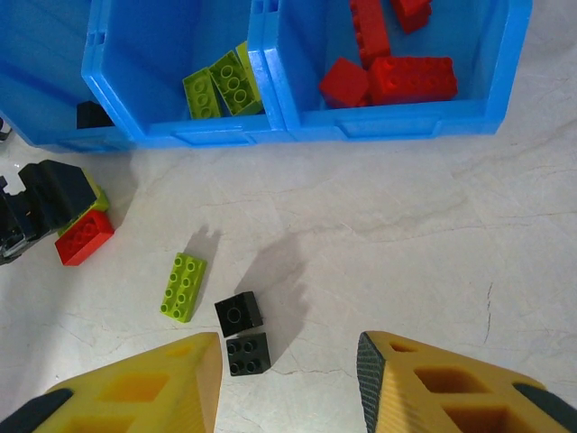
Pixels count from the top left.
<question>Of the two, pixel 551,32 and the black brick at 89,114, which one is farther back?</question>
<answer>black brick at 89,114</answer>
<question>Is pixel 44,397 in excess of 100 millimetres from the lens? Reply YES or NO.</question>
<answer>NO</answer>
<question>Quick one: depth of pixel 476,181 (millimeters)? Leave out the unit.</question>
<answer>280</answer>
